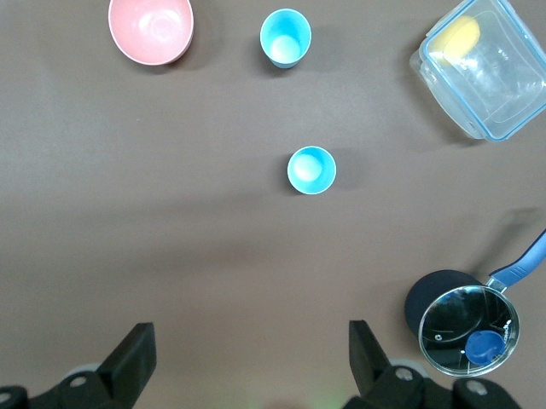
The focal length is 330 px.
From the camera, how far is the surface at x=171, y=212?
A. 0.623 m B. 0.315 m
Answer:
A
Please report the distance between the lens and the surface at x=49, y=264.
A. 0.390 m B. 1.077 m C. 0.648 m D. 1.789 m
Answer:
C
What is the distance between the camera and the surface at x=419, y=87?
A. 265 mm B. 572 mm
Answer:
B
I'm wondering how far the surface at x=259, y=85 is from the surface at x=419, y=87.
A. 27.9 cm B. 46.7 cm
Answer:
A
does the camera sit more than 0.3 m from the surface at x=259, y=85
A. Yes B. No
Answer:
A
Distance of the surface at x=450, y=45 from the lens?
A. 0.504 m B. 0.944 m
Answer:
A
